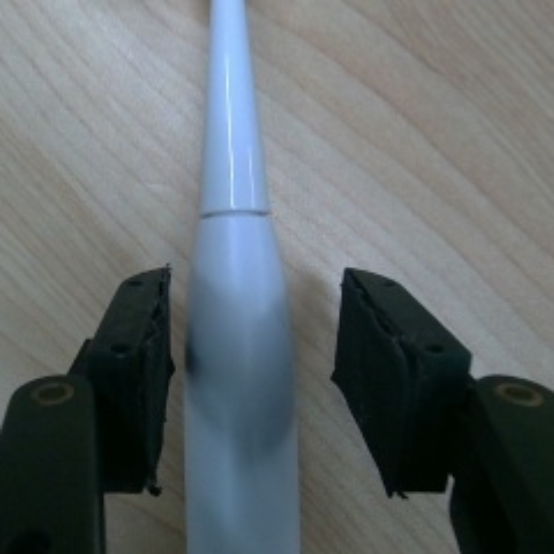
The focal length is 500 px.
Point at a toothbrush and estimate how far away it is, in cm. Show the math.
Location: (241, 421)
Edges: (191, 278), (281, 276)
Size in pixels = √((281 − 191)² + (278 − 276)²) = 90 px
True size ≈ 1.6 cm
Distance = focal length × true size / size in pixels = 500 × 1.6 / 90 = 8.9 cm
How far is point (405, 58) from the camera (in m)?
0.123
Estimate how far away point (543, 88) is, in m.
0.123
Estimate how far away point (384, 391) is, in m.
0.077
